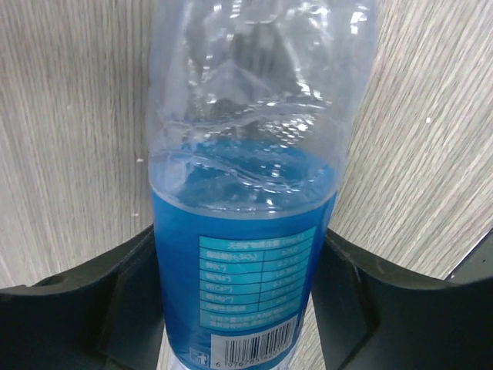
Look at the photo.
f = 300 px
> how far away is the barcode @ (232, 352) from the label @ (252, 279)
Tell me briefly.
The label @ (252, 279) and the barcode @ (232, 352) sit about 2.9 centimeters from each other.
> What would you say the width of the label @ (252, 279) is? Tell me briefly.
Side to side, the width of the label @ (252, 279) is about 3.2 centimeters.
> what is distance of the barcode @ (232, 352) to the camera
Tell me briefly.
The barcode @ (232, 352) lies at roughly 9.2 centimeters from the camera.
> So how far away from us is the label @ (252, 279) in this picture? Tell me briefly.
The label @ (252, 279) sits 8.2 centimeters from the camera.
